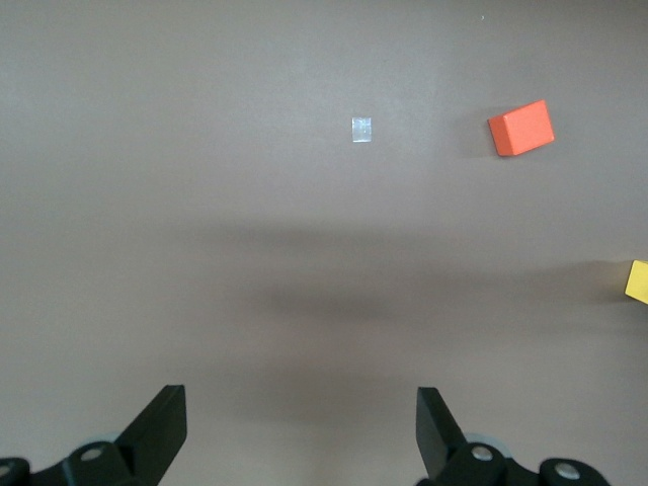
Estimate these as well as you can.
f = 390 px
### In which direction and by how much should the end effector translate sideways to align with the red block @ (520, 131)? (Unit: cm)
right by 24 cm

### What's the distance to the red block @ (520, 131) from the camera position? (Unit: cm)
46 cm

